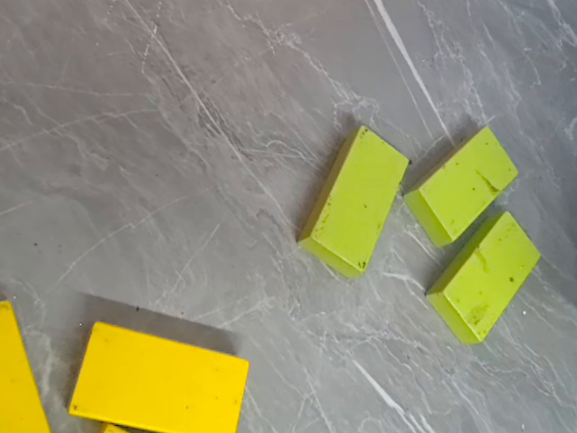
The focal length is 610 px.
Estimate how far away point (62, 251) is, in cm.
22.9
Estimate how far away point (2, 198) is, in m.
0.226
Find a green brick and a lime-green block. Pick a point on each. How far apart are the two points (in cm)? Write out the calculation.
Green brick: at (346, 221), depth ≈ 26.8 cm
Lime-green block: at (472, 295), depth ≈ 28.6 cm
Offset across the image ≈ 7.0 cm
Depth offset = 28.6 - 26.8 = 1.8 cm
Straight-line distance = √(offset across the image² + depth offset²) = √(7.0² + 1.8²) = 7.2 cm
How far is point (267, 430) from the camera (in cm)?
24.4
